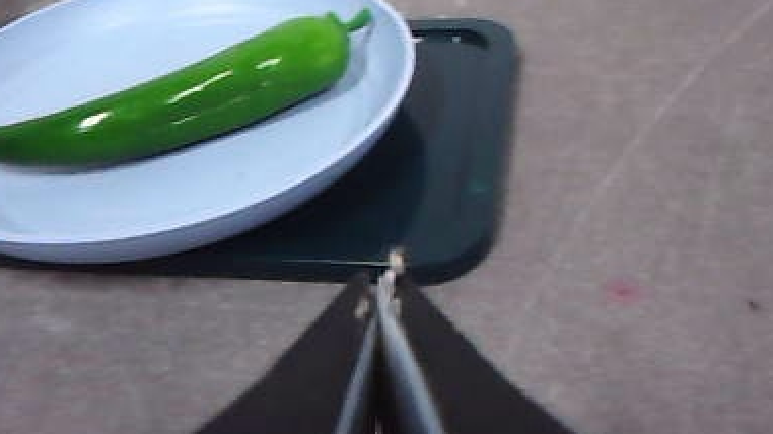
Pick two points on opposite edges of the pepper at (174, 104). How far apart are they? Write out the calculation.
Actual size ~ 13.9 cm
Opposite edges: (4, 161), (350, 46)
Size in the image = sqrt((350 - 4)**2 + (161 - 46)**2) = 365 px
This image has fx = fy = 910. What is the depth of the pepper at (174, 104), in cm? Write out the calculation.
Depth = focal length * actual size / size in the image = 910 * 13.9 / 365 = 34.7 cm
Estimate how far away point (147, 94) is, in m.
0.345
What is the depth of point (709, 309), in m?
0.272
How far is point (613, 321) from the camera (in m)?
0.274
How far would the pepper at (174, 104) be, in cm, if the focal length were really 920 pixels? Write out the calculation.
Depth = focal length * actual size / size in the image = 920 * 13.9 / 365 = 35.0 cm
